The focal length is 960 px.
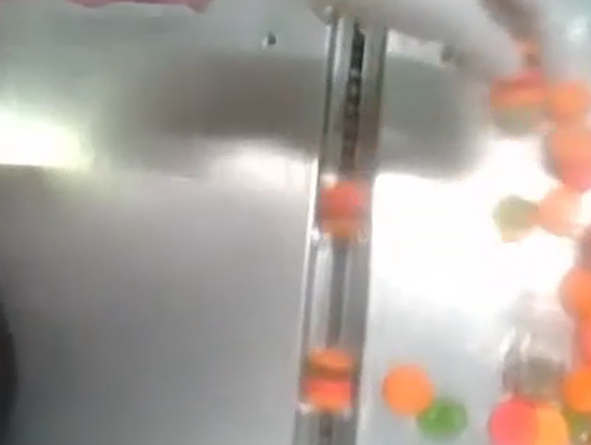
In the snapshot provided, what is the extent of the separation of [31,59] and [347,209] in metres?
0.239

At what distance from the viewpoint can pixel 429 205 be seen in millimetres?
608

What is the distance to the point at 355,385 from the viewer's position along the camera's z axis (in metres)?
0.556

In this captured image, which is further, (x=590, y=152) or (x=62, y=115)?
(x=62, y=115)

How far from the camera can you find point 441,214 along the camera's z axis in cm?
60.4

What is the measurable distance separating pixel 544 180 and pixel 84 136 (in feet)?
0.991

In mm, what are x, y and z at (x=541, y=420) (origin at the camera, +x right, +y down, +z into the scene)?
(139, 112, 547)

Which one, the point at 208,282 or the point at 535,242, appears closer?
the point at 535,242

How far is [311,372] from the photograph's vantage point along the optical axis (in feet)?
1.840

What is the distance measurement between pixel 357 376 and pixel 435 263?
0.090m

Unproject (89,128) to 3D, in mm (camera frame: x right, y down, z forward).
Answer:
(-140, -63, 649)

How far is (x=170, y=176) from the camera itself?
64.2 centimetres

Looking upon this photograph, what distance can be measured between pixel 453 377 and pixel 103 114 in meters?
0.288

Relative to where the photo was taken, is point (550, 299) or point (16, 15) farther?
point (16, 15)

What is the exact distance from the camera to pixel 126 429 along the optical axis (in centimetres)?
60.4

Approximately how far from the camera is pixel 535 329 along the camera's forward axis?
561mm

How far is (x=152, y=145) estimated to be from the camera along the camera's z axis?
0.649 m

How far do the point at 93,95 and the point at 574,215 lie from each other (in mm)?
322

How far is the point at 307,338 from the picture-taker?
22.49 inches

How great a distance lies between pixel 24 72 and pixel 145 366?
21.0cm

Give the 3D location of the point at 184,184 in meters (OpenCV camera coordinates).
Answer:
(-0.074, -0.025, 0.641)
